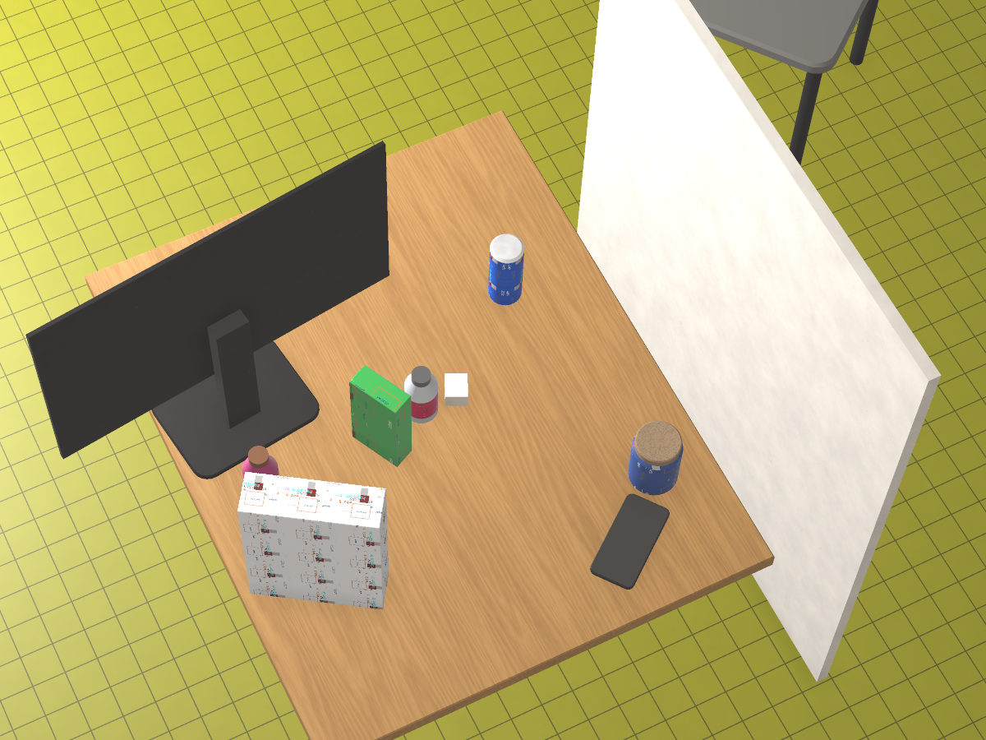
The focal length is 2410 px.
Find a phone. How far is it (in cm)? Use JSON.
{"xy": [629, 541], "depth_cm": 358.1}
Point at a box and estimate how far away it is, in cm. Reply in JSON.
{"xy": [315, 539], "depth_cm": 334.3}
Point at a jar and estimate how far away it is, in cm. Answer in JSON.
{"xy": [655, 458], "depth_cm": 353.6}
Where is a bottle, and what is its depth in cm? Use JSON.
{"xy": [422, 394], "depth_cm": 360.9}
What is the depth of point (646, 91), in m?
3.826
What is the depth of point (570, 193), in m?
4.686
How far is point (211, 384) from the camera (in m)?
3.693
